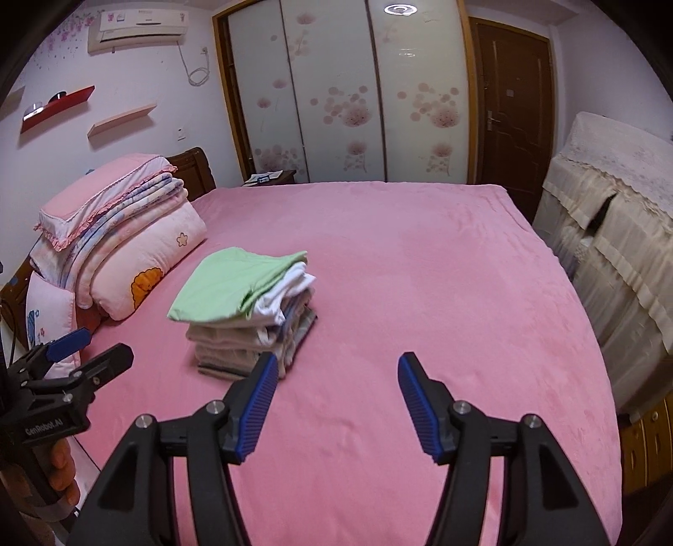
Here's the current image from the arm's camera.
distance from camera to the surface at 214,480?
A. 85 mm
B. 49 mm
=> B. 49 mm
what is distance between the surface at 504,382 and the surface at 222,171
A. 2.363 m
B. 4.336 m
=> A. 2.363 m
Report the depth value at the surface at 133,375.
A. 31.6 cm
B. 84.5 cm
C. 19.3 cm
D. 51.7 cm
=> D. 51.7 cm
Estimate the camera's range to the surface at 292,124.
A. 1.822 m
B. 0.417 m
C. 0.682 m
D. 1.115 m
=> A. 1.822 m
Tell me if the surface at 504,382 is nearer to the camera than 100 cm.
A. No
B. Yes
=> B. Yes
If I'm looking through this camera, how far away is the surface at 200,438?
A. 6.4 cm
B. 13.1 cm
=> A. 6.4 cm
